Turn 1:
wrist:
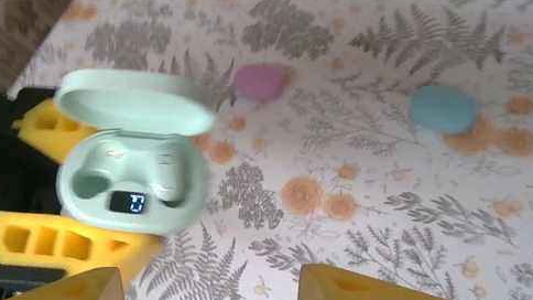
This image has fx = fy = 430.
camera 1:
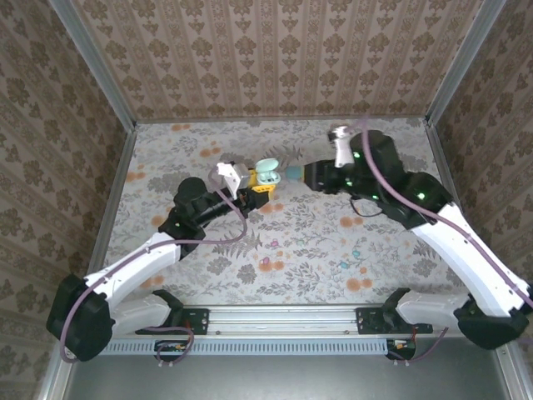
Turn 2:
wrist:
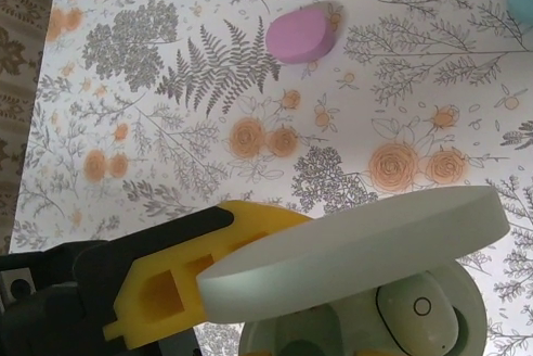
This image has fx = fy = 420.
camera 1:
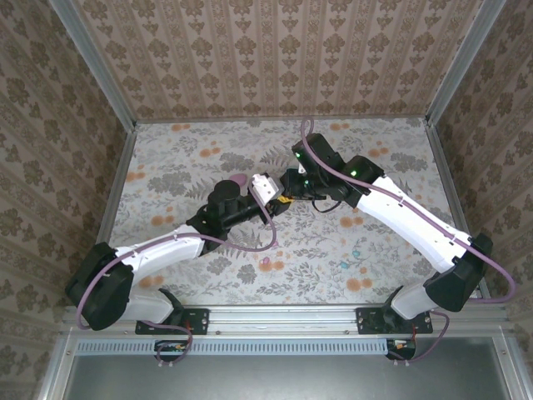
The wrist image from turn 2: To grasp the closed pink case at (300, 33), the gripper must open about 6 cm.
